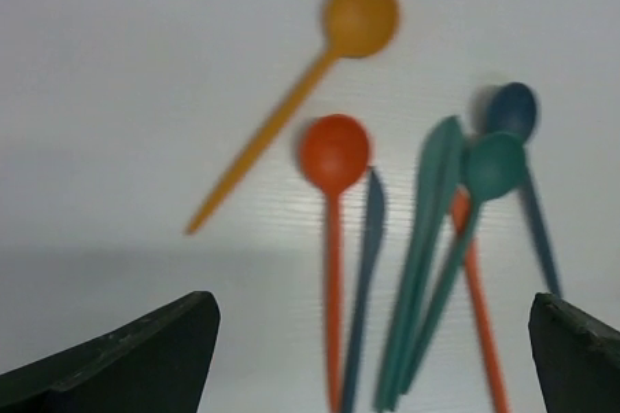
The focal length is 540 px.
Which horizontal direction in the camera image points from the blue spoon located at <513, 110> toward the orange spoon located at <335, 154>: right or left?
left
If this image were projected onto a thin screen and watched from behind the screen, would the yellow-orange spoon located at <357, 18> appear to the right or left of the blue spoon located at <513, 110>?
right
